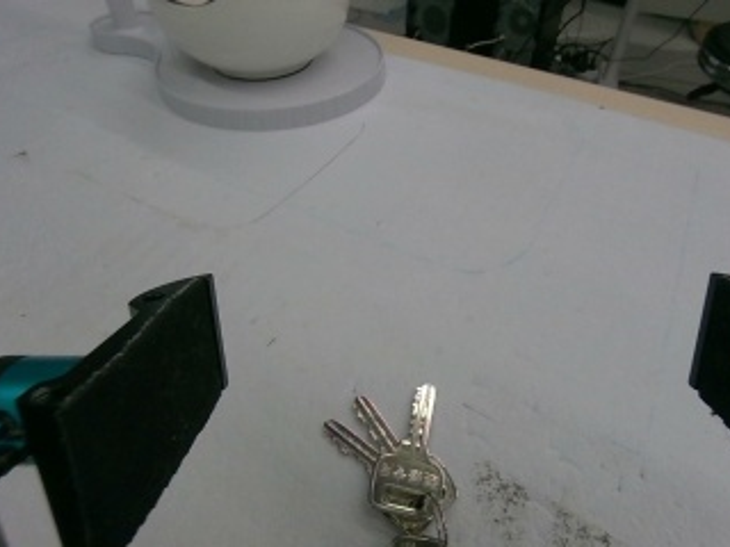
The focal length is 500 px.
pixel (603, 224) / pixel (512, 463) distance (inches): 5.7
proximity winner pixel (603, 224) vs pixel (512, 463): pixel (512, 463)
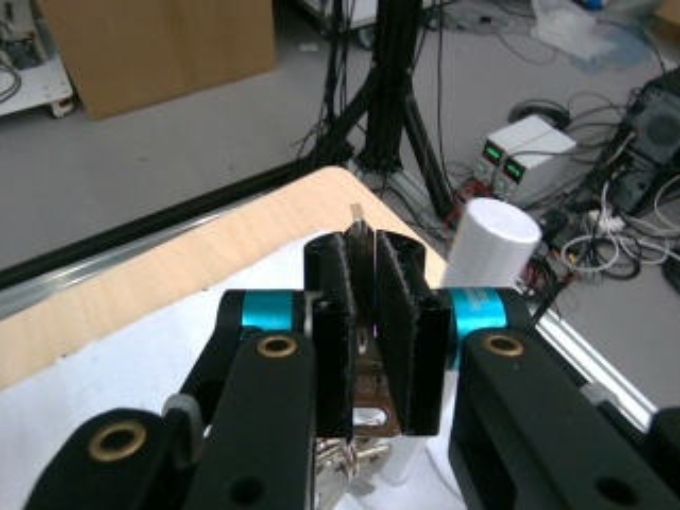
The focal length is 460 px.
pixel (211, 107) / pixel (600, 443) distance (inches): 72.5
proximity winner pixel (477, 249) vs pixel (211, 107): pixel (477, 249)
